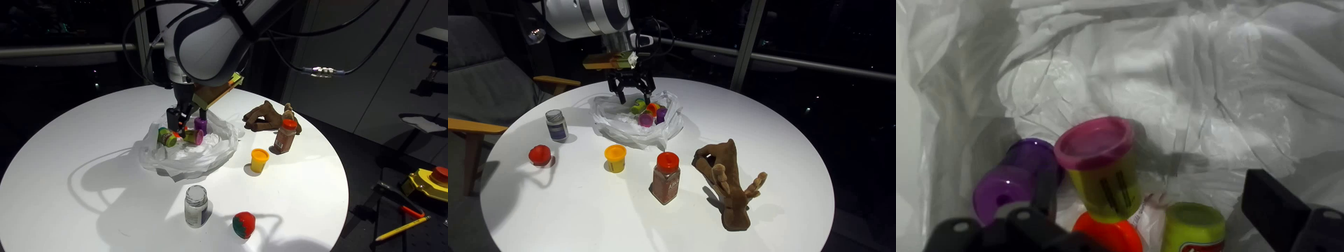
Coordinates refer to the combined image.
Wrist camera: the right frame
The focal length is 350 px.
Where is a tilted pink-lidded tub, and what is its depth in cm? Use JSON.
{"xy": [1107, 173], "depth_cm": 19.8}
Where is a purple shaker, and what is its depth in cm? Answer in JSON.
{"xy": [1000, 182], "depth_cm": 20.5}
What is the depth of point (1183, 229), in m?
0.221
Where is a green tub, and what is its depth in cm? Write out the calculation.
Location: (1193, 230)
Edge pixels: (1163, 228), (1225, 232)
Span in pixels = √((1225 − 1163)² + (232 − 228)²) = 62 px
Physical span ≈ 3.8 cm
Distance from the camera = focal length × physical span / span in pixels = 350 × 3.8 / 62 = 21.5 cm
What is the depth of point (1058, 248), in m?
0.091
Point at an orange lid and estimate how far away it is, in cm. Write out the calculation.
Location: (1119, 240)
Edge pixels: (1080, 215), (1142, 249)
Span in pixels = √((1142 − 1080)² + (249 − 215)²) = 71 px
Physical span ≈ 4.9 cm
Distance from the camera = focal length × physical span / span in pixels = 350 × 4.9 / 71 = 24.2 cm
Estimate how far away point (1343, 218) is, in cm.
11.4
